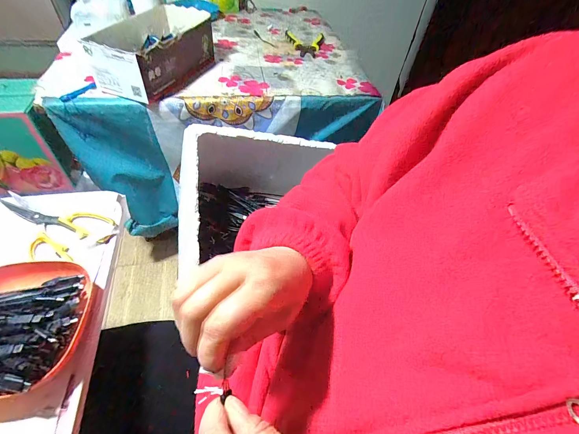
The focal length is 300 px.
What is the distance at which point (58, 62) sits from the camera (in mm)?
644

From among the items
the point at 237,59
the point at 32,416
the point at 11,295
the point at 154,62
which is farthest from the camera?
the point at 237,59

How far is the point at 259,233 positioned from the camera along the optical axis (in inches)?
11.92

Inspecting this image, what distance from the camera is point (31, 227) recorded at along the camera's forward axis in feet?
1.32

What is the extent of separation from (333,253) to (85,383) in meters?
0.28

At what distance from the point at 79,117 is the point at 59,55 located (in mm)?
195

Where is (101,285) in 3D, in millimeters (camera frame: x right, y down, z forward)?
(-228, 83, 360)

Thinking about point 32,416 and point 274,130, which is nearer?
point 32,416

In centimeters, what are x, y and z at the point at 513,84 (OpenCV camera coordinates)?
(16.0, -9.4, 21.1)

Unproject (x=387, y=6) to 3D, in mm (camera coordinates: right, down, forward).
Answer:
(276, -592, 831)

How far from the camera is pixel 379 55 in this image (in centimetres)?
112.7

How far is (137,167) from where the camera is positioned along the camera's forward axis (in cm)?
71.1

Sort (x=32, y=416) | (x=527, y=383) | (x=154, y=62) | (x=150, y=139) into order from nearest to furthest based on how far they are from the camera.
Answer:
(x=527, y=383), (x=32, y=416), (x=154, y=62), (x=150, y=139)

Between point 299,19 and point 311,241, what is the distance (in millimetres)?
957

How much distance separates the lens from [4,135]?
0.67 m

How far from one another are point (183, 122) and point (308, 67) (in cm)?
34.0

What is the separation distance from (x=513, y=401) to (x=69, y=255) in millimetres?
461

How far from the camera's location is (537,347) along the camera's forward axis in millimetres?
156

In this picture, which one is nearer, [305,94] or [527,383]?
[527,383]

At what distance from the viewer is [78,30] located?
66.7cm

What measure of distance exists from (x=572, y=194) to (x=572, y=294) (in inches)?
1.99

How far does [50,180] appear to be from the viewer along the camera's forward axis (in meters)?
0.79

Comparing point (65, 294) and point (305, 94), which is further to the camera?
point (305, 94)
